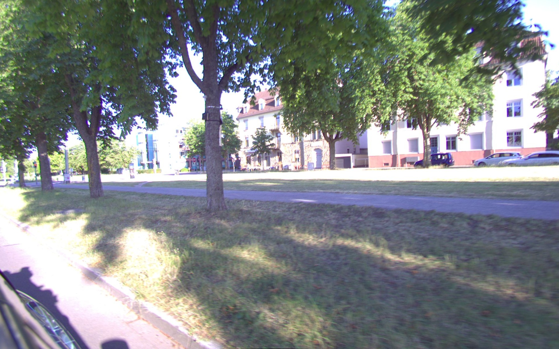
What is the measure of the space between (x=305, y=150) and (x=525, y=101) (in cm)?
2978

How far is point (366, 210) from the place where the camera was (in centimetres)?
661

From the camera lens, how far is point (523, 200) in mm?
7113

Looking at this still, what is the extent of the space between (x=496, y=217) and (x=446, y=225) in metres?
0.91

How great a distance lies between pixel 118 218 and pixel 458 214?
852 centimetres

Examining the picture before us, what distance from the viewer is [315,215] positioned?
660 cm

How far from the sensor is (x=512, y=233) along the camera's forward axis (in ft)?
14.5

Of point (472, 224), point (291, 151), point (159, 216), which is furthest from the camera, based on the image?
point (291, 151)

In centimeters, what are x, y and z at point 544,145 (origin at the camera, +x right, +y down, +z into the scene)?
(2876, -292, 3096)

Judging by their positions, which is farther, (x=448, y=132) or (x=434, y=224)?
(x=448, y=132)

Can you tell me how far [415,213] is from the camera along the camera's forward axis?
5.96 metres

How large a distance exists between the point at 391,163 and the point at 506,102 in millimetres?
14500

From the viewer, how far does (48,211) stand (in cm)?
1098

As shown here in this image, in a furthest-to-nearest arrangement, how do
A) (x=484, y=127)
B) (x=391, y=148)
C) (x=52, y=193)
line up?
(x=391, y=148) → (x=484, y=127) → (x=52, y=193)

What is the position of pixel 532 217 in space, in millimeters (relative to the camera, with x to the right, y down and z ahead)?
(4607, 757, 5200)

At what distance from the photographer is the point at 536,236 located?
13.9ft

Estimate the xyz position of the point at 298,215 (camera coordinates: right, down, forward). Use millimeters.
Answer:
(539, 932, 6697)

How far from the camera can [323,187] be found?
14153 millimetres

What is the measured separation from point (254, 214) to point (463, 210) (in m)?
4.53

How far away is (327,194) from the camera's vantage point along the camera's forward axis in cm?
1030

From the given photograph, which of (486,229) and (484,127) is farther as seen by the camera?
(484,127)

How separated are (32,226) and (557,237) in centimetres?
1169

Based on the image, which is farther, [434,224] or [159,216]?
[159,216]
